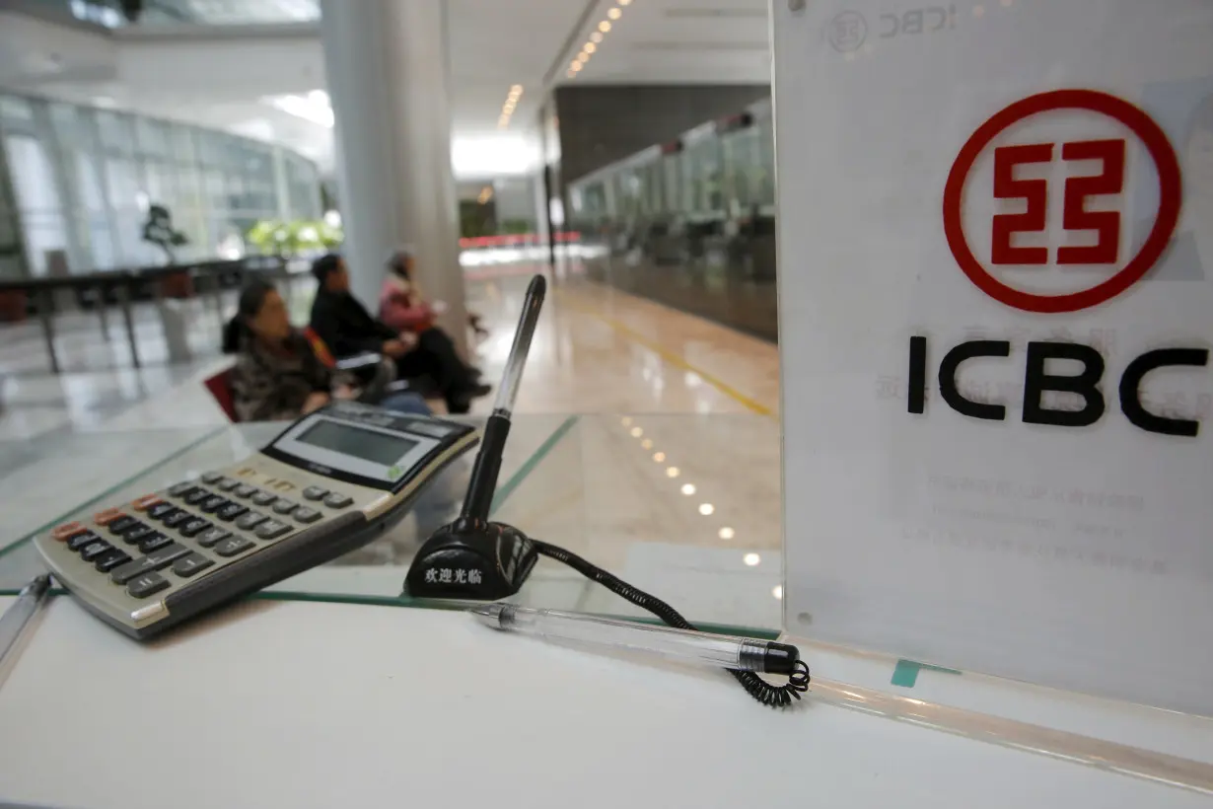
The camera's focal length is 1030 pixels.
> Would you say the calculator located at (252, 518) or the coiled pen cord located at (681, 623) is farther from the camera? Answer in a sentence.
Of the calculator located at (252, 518) and the coiled pen cord located at (681, 623), the camera is farther from the calculator.
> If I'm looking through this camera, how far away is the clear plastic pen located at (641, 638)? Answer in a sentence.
From where the picture was taken, the clear plastic pen located at (641, 638) is about 38.3 cm away.
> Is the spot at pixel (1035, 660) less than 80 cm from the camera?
Yes
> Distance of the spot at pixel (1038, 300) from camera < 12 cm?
No
